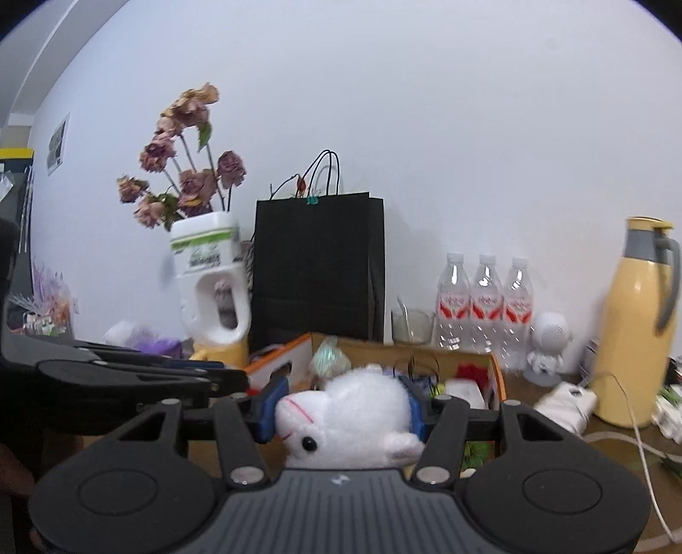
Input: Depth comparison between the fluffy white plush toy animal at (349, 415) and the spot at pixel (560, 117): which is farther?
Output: That would be the spot at pixel (560, 117).
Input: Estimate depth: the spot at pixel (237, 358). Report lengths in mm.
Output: I'd estimate 488 mm.
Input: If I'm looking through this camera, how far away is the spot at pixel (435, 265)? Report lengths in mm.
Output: Maybe 601 mm.
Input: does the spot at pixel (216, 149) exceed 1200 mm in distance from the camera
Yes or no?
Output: no
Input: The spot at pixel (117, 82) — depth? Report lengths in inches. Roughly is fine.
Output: Maybe 33 in.
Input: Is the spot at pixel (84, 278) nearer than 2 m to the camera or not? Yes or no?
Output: yes
